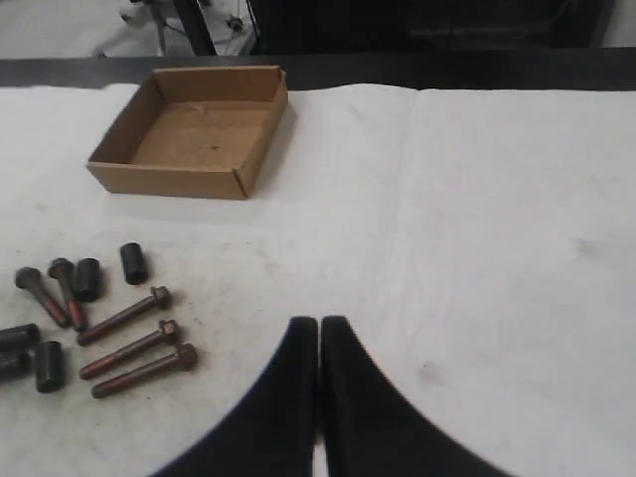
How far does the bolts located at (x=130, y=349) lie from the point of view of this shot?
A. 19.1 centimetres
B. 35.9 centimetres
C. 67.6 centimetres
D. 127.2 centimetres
B
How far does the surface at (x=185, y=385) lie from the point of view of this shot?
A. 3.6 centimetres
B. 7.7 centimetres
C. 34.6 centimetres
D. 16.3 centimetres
C
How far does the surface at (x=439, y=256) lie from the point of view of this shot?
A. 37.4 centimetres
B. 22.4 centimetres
A
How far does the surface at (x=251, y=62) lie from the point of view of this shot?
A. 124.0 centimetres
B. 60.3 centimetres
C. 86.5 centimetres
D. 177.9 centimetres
B
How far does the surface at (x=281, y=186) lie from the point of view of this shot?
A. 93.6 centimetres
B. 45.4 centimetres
B
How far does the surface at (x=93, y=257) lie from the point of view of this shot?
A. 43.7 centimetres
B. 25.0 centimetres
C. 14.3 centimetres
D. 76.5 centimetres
A
